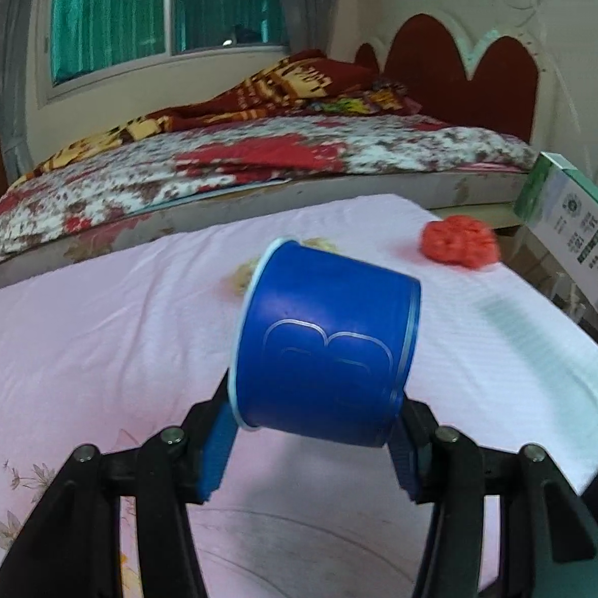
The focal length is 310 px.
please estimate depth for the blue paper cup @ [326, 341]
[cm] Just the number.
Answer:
9.0
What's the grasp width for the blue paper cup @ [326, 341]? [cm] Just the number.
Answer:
5.3
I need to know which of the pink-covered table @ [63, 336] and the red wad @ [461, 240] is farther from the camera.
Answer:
red wad
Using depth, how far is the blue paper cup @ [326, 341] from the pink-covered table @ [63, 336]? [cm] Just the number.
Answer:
35.1
